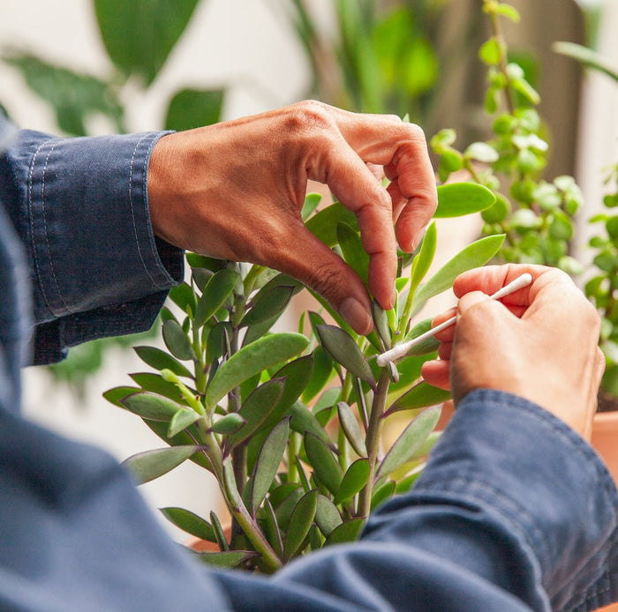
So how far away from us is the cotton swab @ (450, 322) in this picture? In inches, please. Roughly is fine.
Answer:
It's roughly 18 in from the lens.
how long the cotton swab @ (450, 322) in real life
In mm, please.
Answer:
Roughly 72 mm at its longest.
